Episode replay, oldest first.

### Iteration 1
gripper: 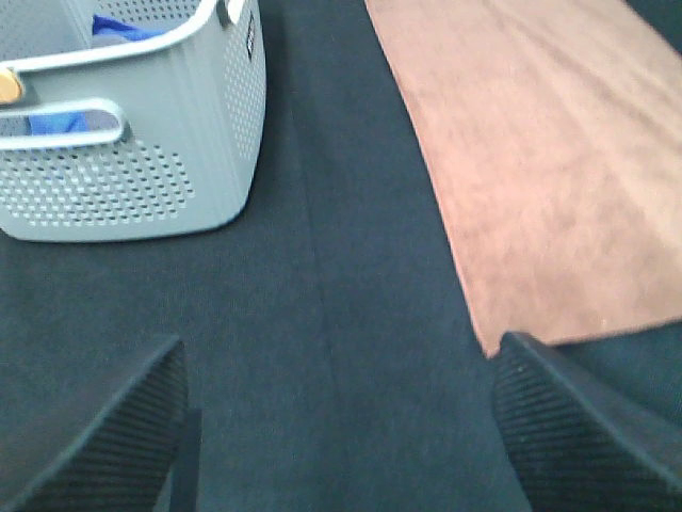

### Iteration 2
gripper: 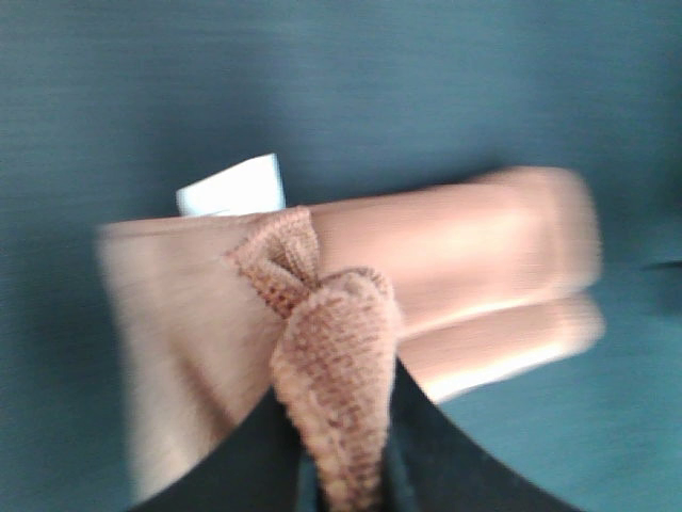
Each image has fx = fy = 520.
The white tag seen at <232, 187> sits 0.213 metres from the camera.
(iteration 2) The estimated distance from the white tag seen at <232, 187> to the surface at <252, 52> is 0.058 metres.
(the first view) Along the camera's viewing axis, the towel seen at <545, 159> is 0.509 metres out.
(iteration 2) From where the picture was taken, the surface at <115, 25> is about 0.200 metres away.
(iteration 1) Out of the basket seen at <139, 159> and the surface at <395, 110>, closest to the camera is the basket seen at <139, 159>.
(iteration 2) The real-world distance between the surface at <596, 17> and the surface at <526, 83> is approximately 0.065 metres.
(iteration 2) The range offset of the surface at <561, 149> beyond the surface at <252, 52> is 0.064 metres.
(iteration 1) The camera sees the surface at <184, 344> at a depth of 0.398 metres.
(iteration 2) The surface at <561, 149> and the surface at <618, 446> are 0.167 metres apart.
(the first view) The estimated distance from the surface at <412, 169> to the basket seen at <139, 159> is 0.250 metres.
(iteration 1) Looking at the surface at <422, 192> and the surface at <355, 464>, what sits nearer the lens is the surface at <355, 464>.
